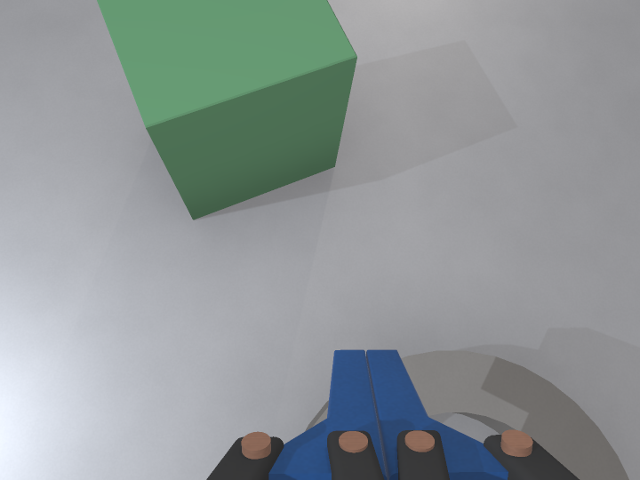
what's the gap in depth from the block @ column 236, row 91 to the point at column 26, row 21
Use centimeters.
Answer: 8.9 centimetres
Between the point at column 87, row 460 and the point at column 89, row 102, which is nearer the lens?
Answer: the point at column 87, row 460
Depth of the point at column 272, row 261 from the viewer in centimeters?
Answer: 20.4 centimetres
